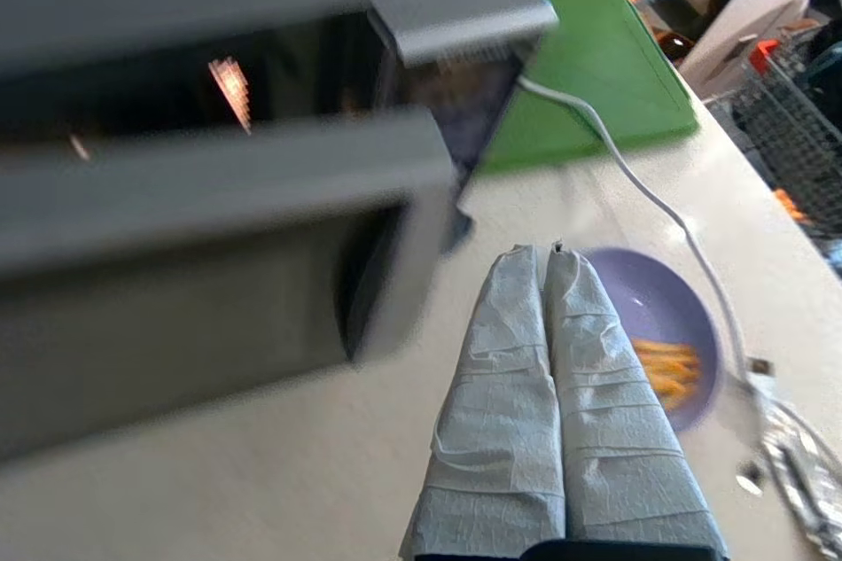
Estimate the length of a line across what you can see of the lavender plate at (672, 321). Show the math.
Physical size ≈ 7.3 cm
Edge pixels: (641, 338), (703, 306)
Size in pixels = √((703 - 641)² + (338 - 306)²) = 70 px
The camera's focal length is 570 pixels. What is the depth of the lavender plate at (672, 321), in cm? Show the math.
Depth = focal length × physical size / size in pixels = 570 × 7.3 / 70 = 59.4 cm
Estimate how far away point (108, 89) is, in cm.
22.7
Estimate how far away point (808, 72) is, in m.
1.100
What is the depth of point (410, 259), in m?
0.274
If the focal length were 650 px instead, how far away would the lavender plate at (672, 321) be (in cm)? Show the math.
Depth = focal length × physical size / size in pixels = 650 × 7.3 / 70 = 67.8 cm
